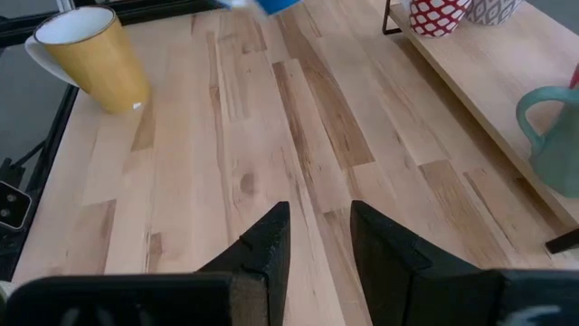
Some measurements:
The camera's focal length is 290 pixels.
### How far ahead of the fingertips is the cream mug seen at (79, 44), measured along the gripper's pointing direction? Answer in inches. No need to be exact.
11

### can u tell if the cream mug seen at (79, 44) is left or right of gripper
left

